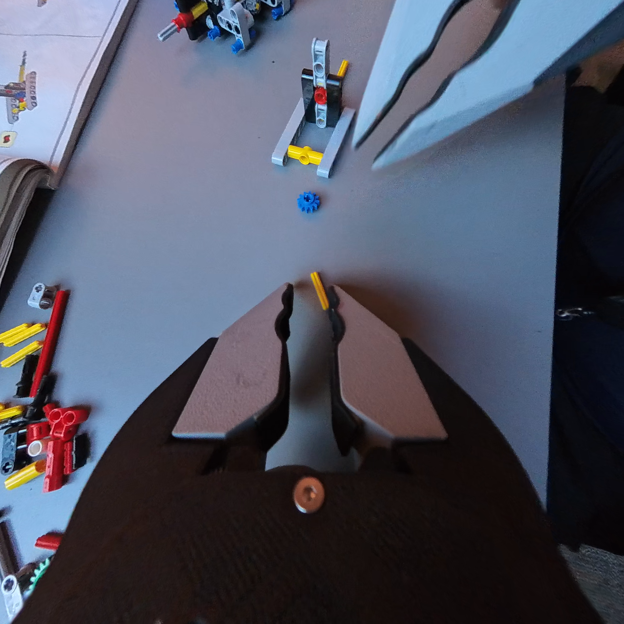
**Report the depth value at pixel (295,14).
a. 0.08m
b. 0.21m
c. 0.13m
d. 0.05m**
b

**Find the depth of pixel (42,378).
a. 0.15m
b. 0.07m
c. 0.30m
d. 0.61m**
a

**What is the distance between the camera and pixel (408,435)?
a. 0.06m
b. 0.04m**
a

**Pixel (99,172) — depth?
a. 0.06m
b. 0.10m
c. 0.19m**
c

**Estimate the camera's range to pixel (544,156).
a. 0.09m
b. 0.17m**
b

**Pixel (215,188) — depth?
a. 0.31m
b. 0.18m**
b

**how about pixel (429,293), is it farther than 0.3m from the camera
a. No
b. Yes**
a

